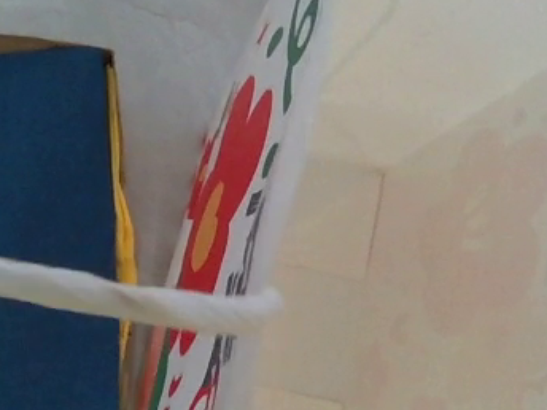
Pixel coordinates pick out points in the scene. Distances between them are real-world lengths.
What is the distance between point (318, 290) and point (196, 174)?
0.311ft

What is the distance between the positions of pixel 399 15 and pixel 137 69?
0.541 feet

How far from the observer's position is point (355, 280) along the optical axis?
362 millimetres

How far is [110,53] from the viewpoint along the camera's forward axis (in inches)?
11.37

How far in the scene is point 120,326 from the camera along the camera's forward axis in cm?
27.7

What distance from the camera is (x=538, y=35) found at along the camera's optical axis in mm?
237

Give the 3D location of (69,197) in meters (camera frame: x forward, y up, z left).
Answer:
(0.281, 0.003, 0.094)

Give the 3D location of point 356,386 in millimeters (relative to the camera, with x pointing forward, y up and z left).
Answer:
(339, -99, -45)

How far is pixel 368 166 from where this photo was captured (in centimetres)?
36.5

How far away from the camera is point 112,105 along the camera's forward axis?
0.950 ft

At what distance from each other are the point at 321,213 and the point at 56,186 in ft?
0.497

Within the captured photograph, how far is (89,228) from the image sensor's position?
0.927ft

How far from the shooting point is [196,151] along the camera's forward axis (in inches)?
13.93

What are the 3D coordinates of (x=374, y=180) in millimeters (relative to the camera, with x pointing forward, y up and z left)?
(368, 14, -57)

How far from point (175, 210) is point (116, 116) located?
0.071m

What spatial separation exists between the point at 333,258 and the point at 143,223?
10.9cm

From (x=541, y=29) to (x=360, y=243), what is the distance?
0.161 metres

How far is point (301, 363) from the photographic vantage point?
1.122 feet
